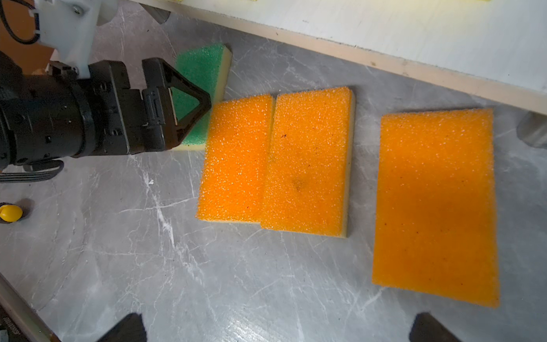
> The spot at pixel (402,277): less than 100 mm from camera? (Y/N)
N
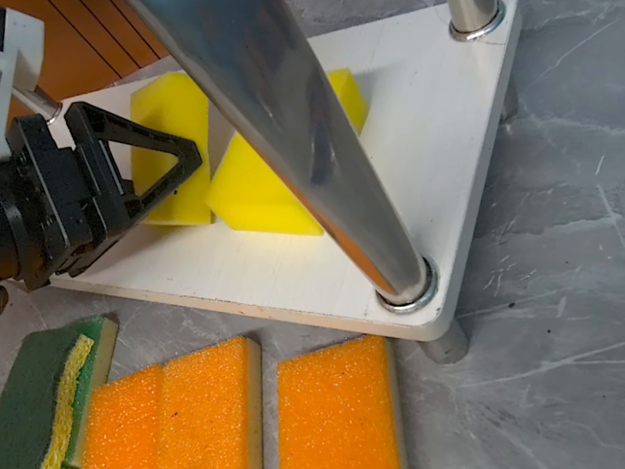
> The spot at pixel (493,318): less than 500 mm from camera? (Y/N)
Y
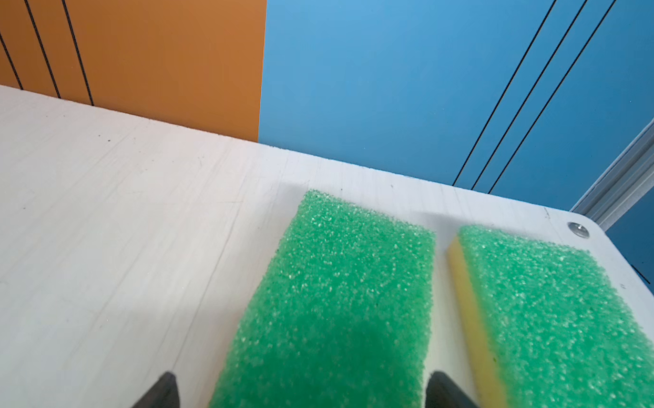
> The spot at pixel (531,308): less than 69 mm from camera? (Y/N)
N
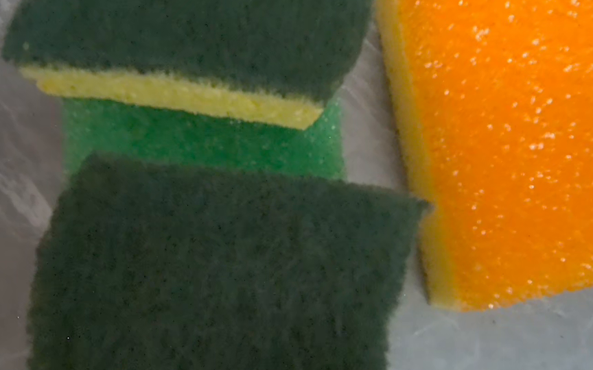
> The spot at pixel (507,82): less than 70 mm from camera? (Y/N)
N
